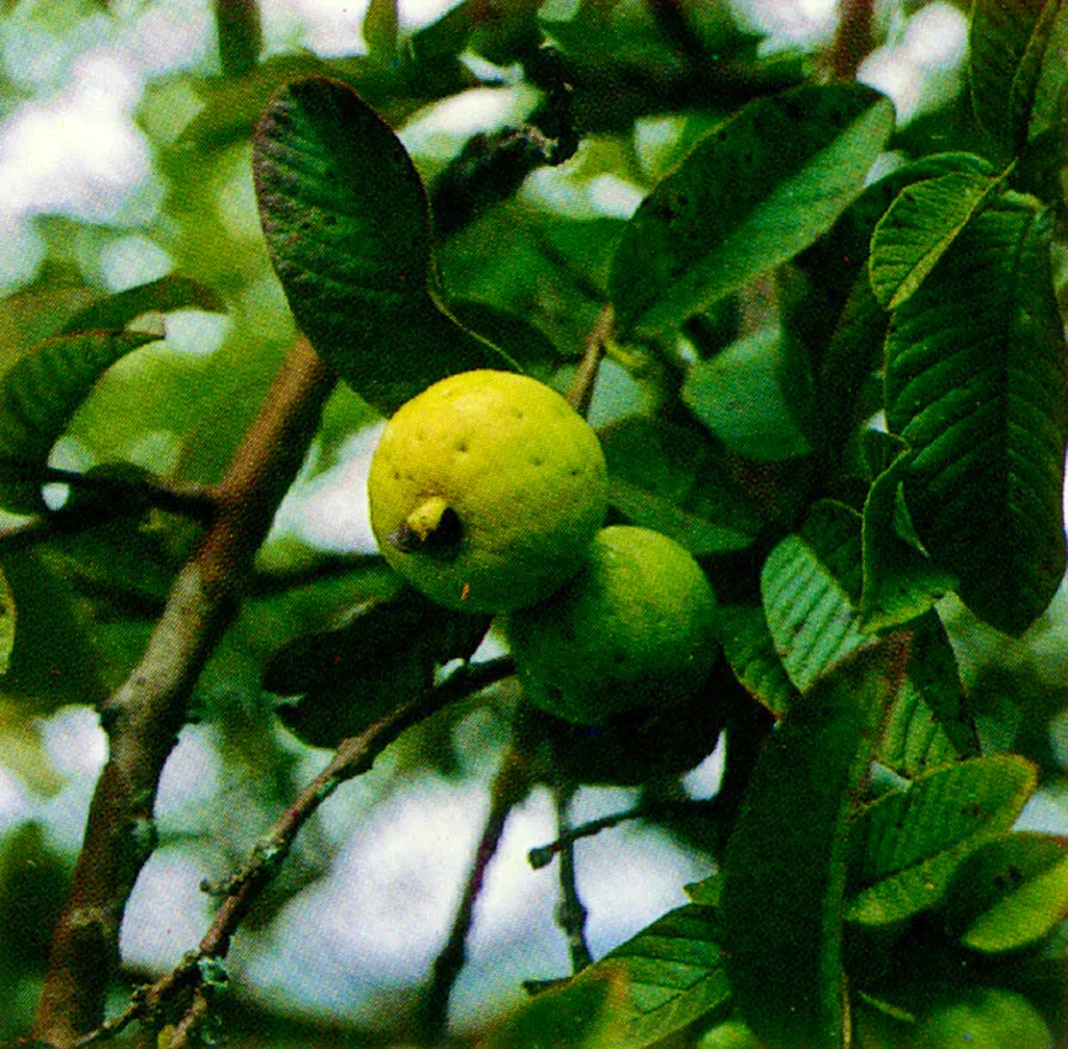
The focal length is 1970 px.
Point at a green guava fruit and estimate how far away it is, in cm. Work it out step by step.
Location: (487, 490)
Opposite edges: (447, 605), (525, 378)
Size in the image = sqrt((525 - 447)^2 + (605 - 378)^2) = 240 px
Physical size ≈ 5.0 cm
Depth = focal length * physical size / size in the image = 1970 * 5.0 / 240 = 41.0 cm
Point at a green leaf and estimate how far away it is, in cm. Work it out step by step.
Location: (355, 243)
Opposite edges: (289, 86), (417, 393)
Size in the image = sqrt((417 - 289)^2 + (393 - 86)^2) = 333 px
Physical size ≈ 7.4 cm
Depth = focal length * physical size / size in the image = 1970 * 7.4 / 333 = 43.8 cm
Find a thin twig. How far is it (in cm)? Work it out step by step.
Location: (475, 880)
Opposite edges: (425, 1040), (518, 749)
Size in the image = sqrt((518 - 425)^2 + (1040 - 749)^2) = 305 px
Physical size ≈ 8.0 cm
Depth = focal length * physical size / size in the image = 1970 * 8.0 / 305 = 51.7 cm
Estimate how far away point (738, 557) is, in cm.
49.1
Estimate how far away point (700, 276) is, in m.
0.471
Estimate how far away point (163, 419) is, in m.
0.653
